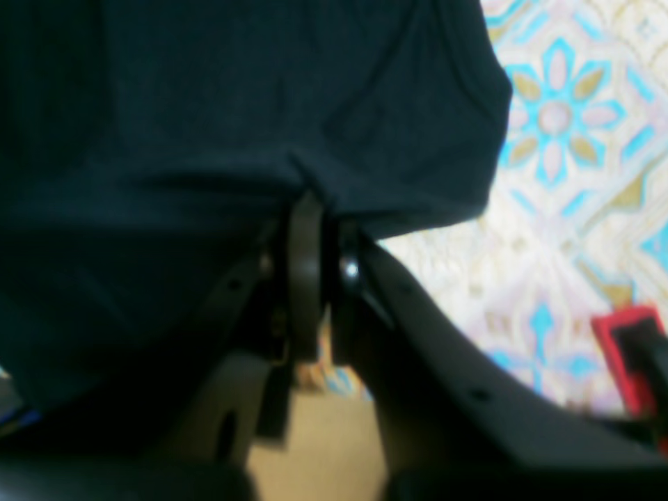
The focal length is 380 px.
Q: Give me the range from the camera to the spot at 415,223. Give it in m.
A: 0.192
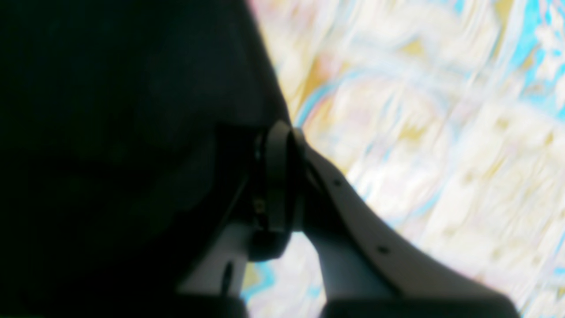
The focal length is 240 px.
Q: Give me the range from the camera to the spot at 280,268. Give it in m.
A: 0.125
